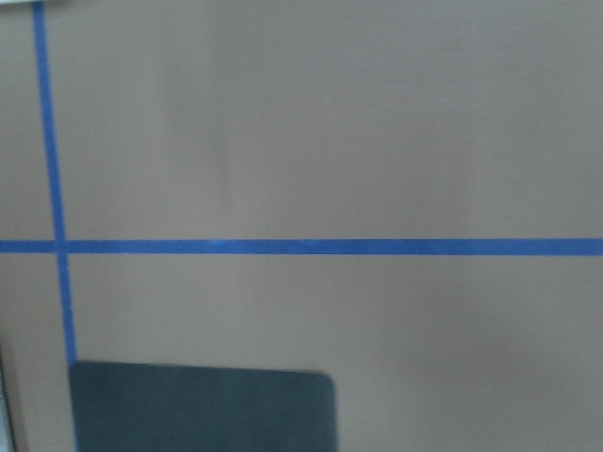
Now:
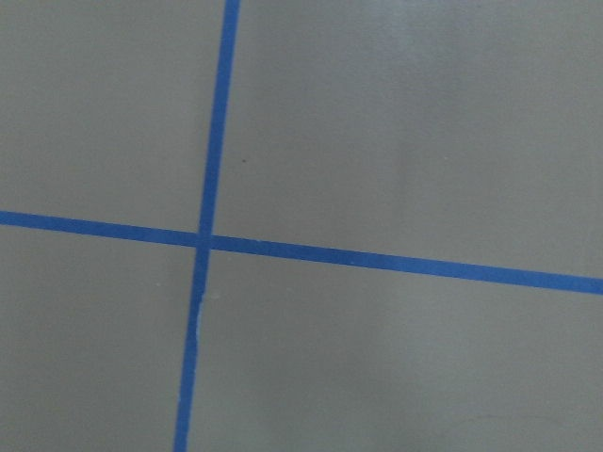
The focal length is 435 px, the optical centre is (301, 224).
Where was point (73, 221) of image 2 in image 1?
[495, 243]
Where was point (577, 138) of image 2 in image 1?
out of view
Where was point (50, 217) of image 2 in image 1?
[464, 240]
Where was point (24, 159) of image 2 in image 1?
[424, 177]
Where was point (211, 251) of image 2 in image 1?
out of view
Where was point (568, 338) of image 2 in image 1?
out of view
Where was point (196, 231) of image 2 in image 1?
out of view
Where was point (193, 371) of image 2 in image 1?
out of view
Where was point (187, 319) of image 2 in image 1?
out of view
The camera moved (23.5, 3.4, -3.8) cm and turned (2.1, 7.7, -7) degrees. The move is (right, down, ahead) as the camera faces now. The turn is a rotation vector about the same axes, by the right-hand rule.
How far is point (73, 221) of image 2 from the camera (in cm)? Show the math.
Same point in image 1: (495, 243)
Lens distortion: small
Without the rotation = (495, 243) rotated by (-2.1, -7.7, 7) degrees = (425, 277)
Parallax in x = 425 - 73 = 352 px
Pixels from centre = 425 - 301 = 124 px
Depth = (focal length * move right - pixels from centre * move ahead) / parallax = (435 * 23.5 - 124 * (-3.8)) / 352 = (10222.5 - (-471.2)) / 352 = 10693.7 / 352 = 30.4 cm
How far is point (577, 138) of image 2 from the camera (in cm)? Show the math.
Same point in image 1: out of view, so can't triangulate
Estimated depth ≈ 26.5 cm
